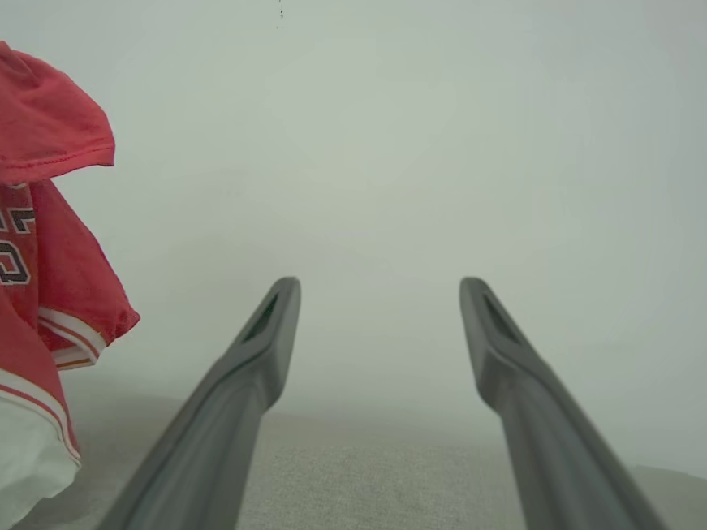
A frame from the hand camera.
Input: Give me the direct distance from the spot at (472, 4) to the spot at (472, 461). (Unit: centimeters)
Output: 52.6 cm.
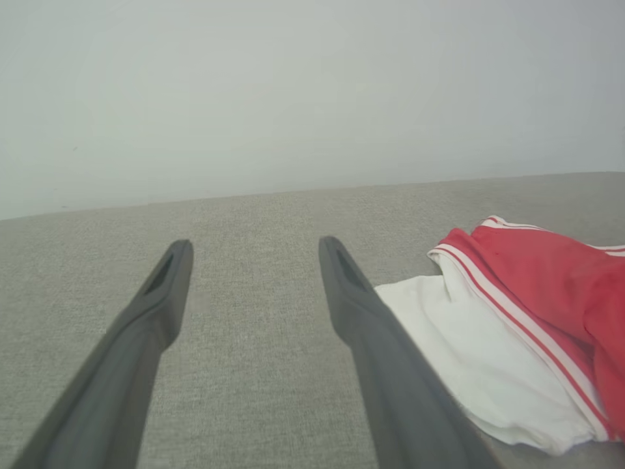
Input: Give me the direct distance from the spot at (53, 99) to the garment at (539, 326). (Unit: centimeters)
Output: 66.6 cm.
